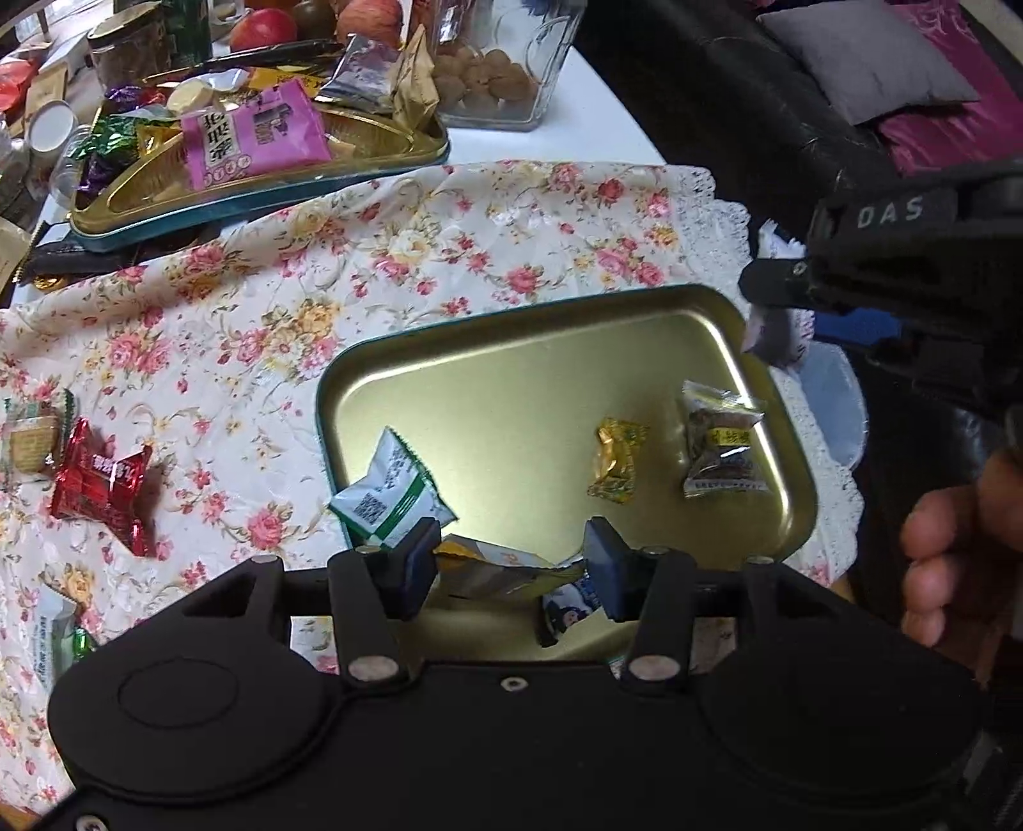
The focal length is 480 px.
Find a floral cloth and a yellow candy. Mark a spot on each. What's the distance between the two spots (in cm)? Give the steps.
Floral cloth: at (397, 256), depth: about 31.4 cm
Yellow candy: at (616, 465), depth: about 29.3 cm
Difference across the image: about 20.4 cm
Depth difference = 31.4 - 29.3 = 2.1 cm
Total distance = sqrt(difference across the image^2 + depth difference^2) = sqrt(20.4^2 + 2.1^2) = 20.5 cm
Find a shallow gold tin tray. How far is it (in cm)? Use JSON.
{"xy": [512, 358], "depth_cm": 30.5}
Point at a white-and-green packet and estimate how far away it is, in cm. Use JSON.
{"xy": [390, 493], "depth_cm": 22.4}
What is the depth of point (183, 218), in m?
0.243
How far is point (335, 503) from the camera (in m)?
0.213
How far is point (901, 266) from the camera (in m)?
0.079
